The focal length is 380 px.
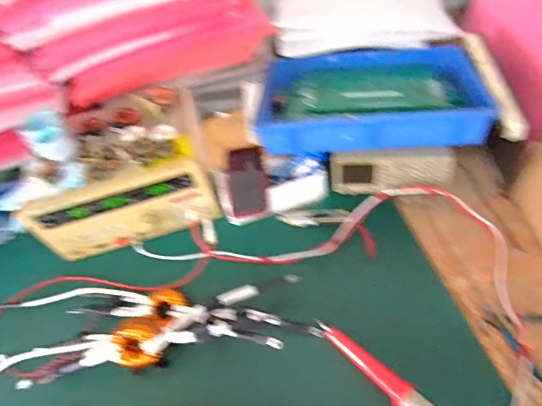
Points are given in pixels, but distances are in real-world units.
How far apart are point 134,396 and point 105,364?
0.247 feet

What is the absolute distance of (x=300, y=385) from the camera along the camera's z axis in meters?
0.605

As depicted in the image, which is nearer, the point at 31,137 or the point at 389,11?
the point at 31,137

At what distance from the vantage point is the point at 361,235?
714 millimetres

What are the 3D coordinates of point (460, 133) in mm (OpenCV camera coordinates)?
(337, -123, 644)

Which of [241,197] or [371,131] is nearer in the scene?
[371,131]

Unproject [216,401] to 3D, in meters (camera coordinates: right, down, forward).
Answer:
(-0.086, 0.317, 0.612)

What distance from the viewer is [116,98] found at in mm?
885

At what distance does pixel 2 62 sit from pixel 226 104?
1.522ft

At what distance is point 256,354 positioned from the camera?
628 millimetres

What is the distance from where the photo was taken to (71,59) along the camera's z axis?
79.3 cm

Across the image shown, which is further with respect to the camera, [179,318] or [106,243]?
[106,243]

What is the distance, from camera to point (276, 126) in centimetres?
71.9

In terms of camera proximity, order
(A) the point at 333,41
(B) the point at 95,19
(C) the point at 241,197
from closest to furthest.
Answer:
(B) the point at 95,19 → (A) the point at 333,41 → (C) the point at 241,197

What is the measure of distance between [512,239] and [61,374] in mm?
842

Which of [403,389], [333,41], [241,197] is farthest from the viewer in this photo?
[241,197]

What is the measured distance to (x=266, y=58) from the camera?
862 mm

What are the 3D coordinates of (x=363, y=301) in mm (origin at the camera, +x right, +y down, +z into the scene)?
(165, 175, 658)

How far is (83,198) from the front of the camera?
69.7 cm

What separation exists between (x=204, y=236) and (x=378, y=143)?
38.3cm

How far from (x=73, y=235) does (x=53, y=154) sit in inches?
6.17

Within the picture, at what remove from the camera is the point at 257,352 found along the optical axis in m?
0.629
